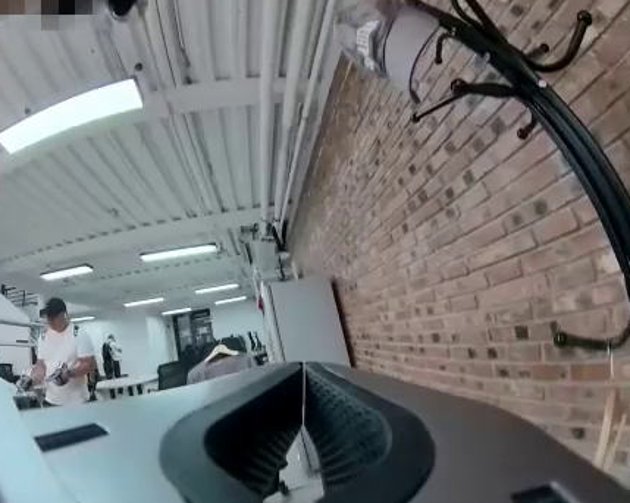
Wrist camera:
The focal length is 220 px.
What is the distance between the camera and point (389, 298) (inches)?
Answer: Depth: 45.4 inches.
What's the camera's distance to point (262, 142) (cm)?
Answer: The camera is 166.0 centimeters from point (262, 142).
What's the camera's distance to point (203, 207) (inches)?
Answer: The camera is 112.0 inches from point (203, 207).
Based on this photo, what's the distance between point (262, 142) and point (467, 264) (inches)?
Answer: The distance is about 64.8 inches.
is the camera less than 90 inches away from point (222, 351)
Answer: yes
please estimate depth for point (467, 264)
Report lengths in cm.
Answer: 67.2 centimeters.
